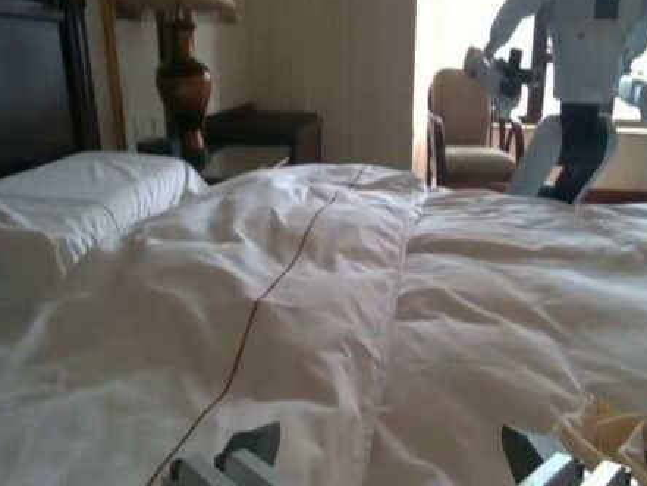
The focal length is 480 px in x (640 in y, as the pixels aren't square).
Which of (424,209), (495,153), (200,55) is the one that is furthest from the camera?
(495,153)

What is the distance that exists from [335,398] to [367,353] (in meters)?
0.110

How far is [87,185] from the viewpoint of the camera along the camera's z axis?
3.930 feet

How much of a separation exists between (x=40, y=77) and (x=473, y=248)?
1.330 metres

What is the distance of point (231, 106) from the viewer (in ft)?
10.172

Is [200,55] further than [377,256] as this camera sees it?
Yes

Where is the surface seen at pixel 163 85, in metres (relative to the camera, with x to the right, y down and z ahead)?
(-0.613, -0.454, 1.944)

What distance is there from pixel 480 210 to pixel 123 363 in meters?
0.993

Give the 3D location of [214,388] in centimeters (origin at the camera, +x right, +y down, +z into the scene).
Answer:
(-11.9, 12.1, 53.6)

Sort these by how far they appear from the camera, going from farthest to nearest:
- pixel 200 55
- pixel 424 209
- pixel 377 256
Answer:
pixel 200 55 → pixel 424 209 → pixel 377 256

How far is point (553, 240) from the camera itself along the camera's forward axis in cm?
105.8

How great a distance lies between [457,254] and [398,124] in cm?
232.5

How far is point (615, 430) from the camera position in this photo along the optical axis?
0.478m

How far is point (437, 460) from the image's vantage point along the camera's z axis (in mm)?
497

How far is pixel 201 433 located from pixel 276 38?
3.074 m

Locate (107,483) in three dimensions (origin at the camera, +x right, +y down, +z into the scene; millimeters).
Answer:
(-180, 152, 410)

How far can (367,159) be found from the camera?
3.303 m

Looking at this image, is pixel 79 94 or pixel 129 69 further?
pixel 129 69

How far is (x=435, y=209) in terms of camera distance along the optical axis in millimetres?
1302

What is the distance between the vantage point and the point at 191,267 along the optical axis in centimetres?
71.3

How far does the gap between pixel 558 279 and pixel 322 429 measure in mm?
588

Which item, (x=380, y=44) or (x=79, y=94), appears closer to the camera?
(x=79, y=94)

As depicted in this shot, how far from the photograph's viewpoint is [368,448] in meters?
0.497
